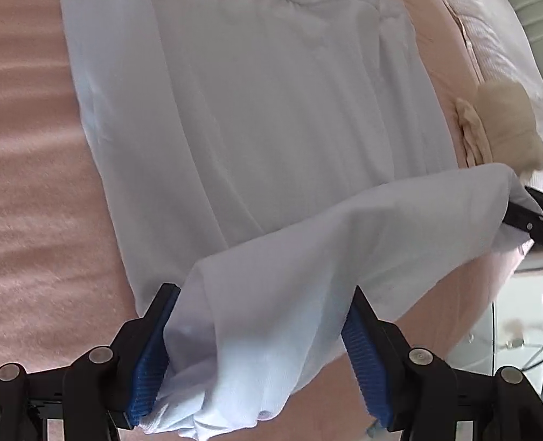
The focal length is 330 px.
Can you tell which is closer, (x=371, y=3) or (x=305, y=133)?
(x=305, y=133)

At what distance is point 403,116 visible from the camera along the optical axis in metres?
0.24

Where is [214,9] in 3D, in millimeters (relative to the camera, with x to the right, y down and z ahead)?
(-31, -118, 157)

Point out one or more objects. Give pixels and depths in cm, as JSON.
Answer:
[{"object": "pale blue-white garment", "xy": [264, 93], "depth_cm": 16.9}]

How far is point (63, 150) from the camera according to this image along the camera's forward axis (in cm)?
11.5

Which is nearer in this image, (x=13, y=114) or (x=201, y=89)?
(x=13, y=114)

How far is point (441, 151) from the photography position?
10.52 inches

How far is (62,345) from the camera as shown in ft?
0.34

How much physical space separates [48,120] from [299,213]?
0.428ft

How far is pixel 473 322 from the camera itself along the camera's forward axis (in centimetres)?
30.9

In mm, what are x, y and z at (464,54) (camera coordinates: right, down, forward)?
(333, -276, 443)

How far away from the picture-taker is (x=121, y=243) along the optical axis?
124 mm

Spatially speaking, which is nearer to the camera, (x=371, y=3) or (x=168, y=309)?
(x=168, y=309)

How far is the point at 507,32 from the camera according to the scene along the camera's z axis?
0.55 m

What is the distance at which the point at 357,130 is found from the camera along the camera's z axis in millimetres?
207

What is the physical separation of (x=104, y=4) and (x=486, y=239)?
0.791 ft

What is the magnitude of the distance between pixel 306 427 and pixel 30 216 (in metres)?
0.18

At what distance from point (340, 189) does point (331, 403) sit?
131mm
